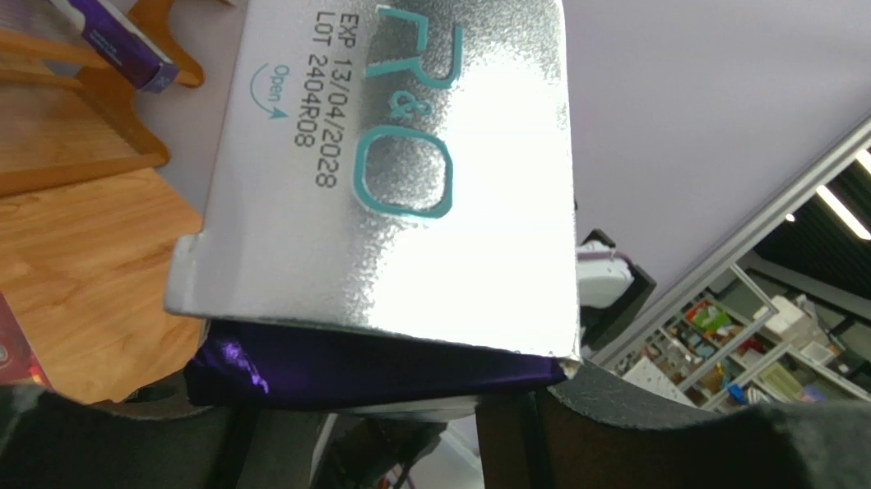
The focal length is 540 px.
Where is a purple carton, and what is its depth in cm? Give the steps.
Pixel: (143, 64)
Edges: (78, 30), (107, 0)
Apparent size = sqrt((107 - 78)^2 + (30 - 0)^2) = 42 px
True size: about 4.7 cm
Depth = focal length * true size / apparent size = 540 * 4.7 / 42 = 60.4 cm
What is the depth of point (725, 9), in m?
0.769
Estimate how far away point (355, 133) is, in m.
0.091
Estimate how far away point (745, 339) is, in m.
4.127
